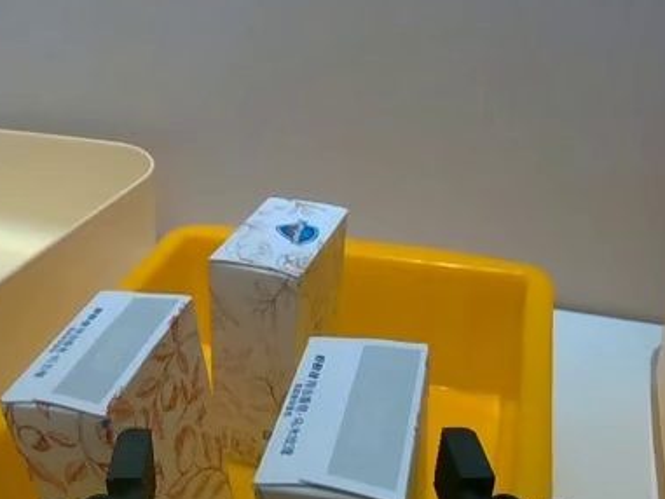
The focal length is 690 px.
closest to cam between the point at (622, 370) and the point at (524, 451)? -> the point at (524, 451)
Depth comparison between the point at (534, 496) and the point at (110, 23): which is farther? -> the point at (110, 23)
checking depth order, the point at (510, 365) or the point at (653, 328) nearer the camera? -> the point at (510, 365)
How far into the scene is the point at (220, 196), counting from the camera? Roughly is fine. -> approximately 45 cm
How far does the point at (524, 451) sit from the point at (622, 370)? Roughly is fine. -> approximately 18 cm
